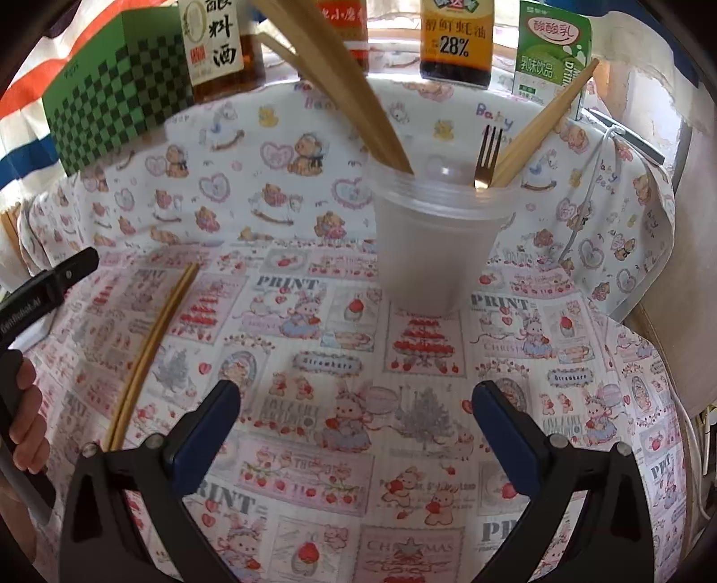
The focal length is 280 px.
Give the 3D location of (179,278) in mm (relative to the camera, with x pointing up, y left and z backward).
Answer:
(24, 175, -229)

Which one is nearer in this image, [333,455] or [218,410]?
[218,410]

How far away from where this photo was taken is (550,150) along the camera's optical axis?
0.154m

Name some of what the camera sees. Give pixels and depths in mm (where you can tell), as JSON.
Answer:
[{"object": "cup", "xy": [437, 251], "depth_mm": 144}, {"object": "tabletop", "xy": [403, 426], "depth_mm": 140}, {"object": "fork", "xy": [486, 153]}]

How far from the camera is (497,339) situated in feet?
0.574

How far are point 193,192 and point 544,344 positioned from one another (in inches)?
13.15

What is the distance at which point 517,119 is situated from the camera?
0.143m

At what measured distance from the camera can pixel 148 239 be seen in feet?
0.857

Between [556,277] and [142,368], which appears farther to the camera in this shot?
[556,277]

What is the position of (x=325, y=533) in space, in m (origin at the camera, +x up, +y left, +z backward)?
(-0.115, 0.016, -0.101)

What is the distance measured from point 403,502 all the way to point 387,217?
5.99 inches

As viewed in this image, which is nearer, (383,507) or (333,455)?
(383,507)

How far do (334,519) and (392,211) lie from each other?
162 millimetres

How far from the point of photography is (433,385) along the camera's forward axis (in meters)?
0.156

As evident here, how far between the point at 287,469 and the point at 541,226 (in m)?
0.282

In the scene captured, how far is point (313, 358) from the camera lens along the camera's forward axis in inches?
6.75

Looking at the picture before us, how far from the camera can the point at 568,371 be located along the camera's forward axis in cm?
15.1

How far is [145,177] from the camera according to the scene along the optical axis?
0.196 m
